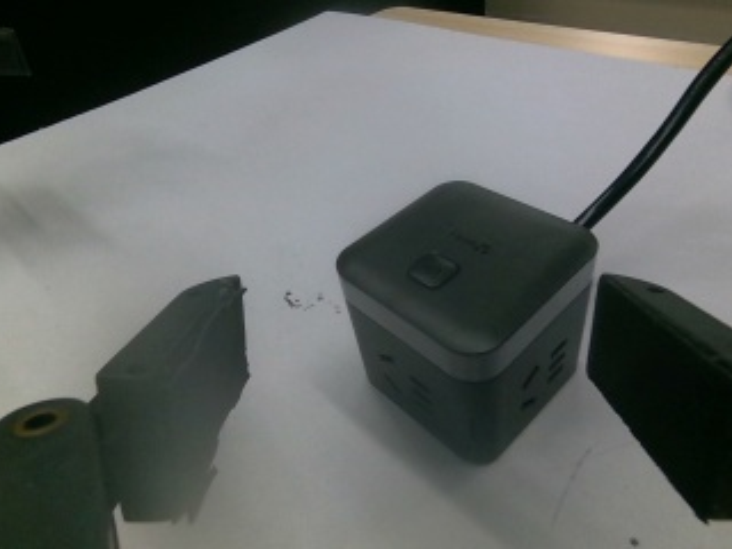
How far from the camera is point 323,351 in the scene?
0.657 feet

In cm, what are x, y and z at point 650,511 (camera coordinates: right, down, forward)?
(8.0, 6.6, 13.6)

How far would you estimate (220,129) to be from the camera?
0.379 meters

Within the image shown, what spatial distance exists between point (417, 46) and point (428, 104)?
0.117 metres

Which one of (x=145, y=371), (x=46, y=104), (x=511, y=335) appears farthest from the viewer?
(x=46, y=104)

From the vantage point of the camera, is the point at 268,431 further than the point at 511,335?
Yes

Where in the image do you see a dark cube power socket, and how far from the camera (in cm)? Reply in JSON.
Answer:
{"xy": [467, 309], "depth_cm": 12.6}

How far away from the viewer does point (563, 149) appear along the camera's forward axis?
0.277 metres

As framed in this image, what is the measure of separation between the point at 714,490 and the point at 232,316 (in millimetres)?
78

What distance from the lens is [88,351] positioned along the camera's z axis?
22.5 centimetres

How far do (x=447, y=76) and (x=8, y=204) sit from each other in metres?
0.328

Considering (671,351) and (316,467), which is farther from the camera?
(316,467)

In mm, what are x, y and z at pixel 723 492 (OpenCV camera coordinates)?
(48, 29, 65)

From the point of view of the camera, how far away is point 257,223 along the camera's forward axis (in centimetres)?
27.7

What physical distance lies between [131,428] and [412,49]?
0.432 meters

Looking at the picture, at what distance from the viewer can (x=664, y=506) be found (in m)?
0.137

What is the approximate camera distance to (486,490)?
5.85 inches

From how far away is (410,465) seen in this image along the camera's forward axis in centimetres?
15.9
